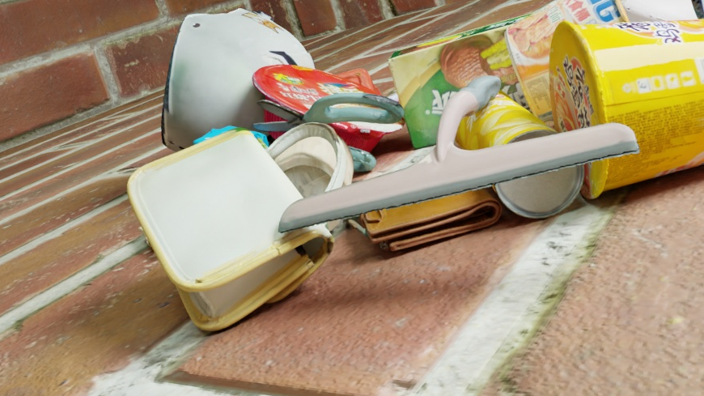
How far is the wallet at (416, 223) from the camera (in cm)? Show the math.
Opposite edges: (363, 233), (501, 205)
True size ≈ 12.1 cm
Size in the image = sqrt((501 - 363)^2 + (233 - 205)^2) = 141 px
Focal length ≈ 740 px
Distance from the camera = focal length * true size / size in the image = 740 * 12.1 / 141 = 63.5 cm
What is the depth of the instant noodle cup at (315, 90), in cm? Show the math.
Opposite edges: (252, 81), (401, 125)
True size ≈ 19.0 cm
Size in the image = sqrt((401 - 252)^2 + (125 - 81)^2) = 155 px
Distance from the camera = focal length * true size / size in the image = 740 * 19.0 / 155 = 90.7 cm
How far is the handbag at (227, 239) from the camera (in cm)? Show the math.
Opposite edges: (157, 259), (352, 160)
True size ≈ 17.7 cm
Size in the image = sqrt((352 - 157)^2 + (259 - 160)^2) = 219 px
Distance from the camera = focal length * true size / size in the image = 740 * 17.7 / 219 = 59.8 cm
